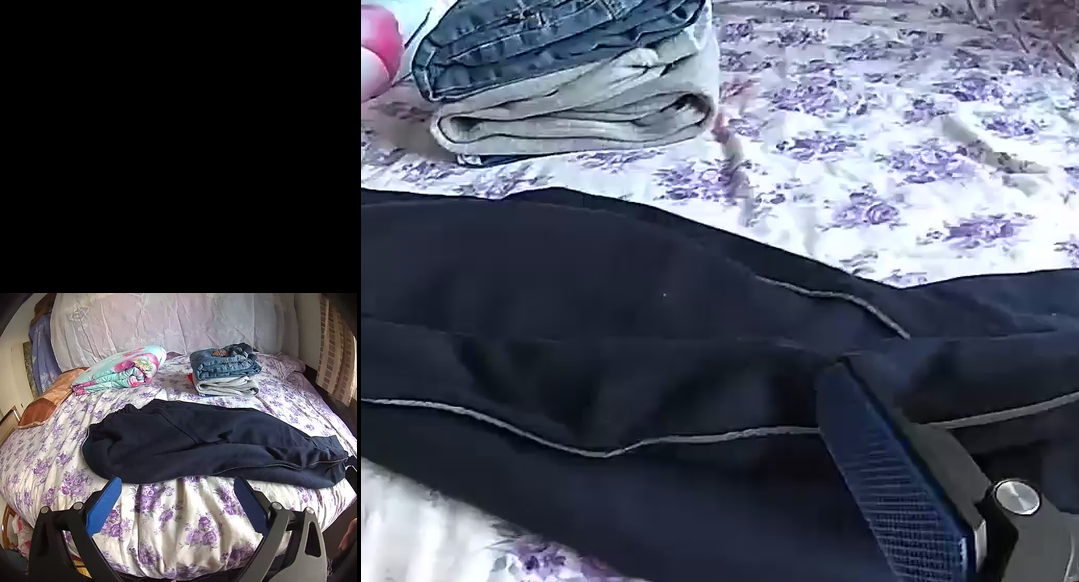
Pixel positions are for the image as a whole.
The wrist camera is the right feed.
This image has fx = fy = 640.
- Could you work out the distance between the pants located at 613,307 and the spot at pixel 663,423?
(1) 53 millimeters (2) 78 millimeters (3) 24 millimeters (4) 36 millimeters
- (2) 78 millimeters
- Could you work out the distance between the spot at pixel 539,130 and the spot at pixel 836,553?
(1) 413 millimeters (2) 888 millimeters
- (1) 413 millimeters
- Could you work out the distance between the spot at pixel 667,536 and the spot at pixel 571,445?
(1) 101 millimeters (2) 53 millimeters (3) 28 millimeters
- (2) 53 millimeters
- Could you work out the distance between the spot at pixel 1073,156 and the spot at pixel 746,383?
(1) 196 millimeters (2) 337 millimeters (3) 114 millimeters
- (2) 337 millimeters
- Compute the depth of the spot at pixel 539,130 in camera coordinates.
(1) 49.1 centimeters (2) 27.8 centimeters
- (1) 49.1 centimeters
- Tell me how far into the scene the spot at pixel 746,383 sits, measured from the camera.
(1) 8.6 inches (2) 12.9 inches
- (1) 8.6 inches
